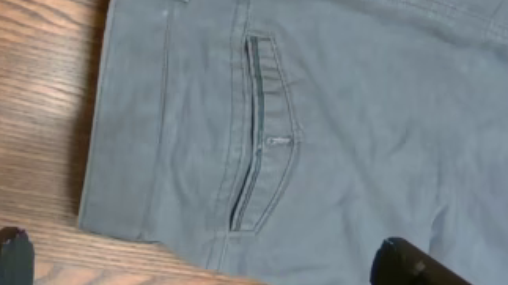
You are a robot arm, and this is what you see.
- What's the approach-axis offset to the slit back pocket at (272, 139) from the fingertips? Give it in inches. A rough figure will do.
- 9 inches
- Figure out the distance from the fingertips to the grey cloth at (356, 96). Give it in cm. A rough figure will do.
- 30 centimeters
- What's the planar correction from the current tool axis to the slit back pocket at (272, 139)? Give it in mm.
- right: 45 millimeters, down: 118 millimeters
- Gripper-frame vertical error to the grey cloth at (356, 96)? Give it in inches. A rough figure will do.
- down: 4 inches
